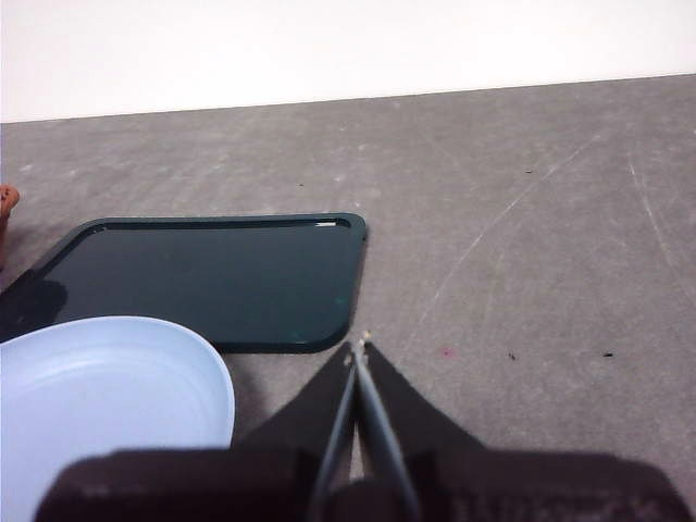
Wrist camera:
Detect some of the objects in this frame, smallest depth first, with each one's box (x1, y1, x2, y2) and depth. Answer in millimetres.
white plate: [0, 316, 234, 522], 299 mm
dark green tray: [0, 213, 366, 352], 355 mm
brown figurine: [0, 184, 20, 270], 390 mm

